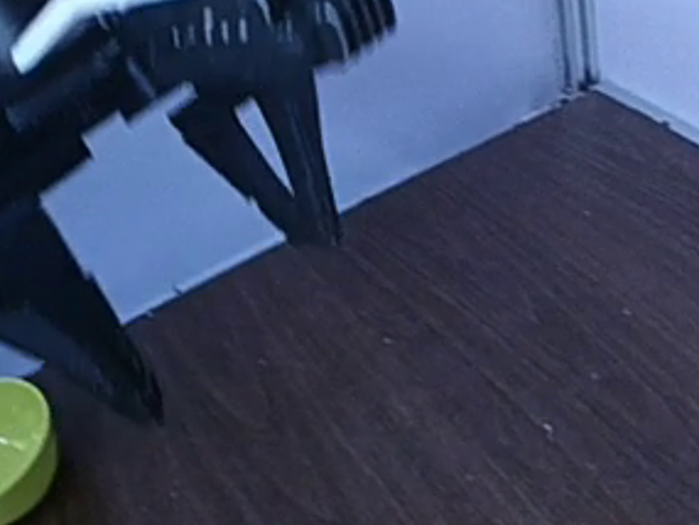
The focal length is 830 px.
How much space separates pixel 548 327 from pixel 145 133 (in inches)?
13.21

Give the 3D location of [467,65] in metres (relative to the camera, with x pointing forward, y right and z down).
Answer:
(0.752, 0.110, -0.182)

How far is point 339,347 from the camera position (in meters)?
0.56

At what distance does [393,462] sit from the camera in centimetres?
47.9

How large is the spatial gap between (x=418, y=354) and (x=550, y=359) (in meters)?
0.09

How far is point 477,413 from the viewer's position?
49.7cm

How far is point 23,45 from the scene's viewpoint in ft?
0.67

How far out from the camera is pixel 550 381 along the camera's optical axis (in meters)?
0.50

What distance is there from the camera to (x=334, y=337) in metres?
0.57

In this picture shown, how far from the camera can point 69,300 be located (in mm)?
206

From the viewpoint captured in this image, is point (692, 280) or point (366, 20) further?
point (692, 280)

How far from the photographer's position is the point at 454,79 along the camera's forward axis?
0.76 metres

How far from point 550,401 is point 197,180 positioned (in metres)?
0.34

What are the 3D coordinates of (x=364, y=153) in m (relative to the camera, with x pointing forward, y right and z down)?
(0.749, 0.014, -0.098)

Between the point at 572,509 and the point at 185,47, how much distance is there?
1.138 ft

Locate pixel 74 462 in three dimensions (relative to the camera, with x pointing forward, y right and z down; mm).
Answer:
(525, -183, 133)

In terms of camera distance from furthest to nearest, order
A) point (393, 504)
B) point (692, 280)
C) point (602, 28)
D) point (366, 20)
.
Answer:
point (602, 28)
point (692, 280)
point (393, 504)
point (366, 20)

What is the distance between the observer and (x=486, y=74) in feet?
2.52

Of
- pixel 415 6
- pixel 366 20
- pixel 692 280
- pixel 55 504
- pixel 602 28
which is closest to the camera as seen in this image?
pixel 366 20

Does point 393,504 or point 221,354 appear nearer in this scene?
point 393,504

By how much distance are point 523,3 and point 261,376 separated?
43.6 cm

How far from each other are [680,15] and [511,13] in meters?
0.16

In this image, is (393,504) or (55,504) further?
(55,504)
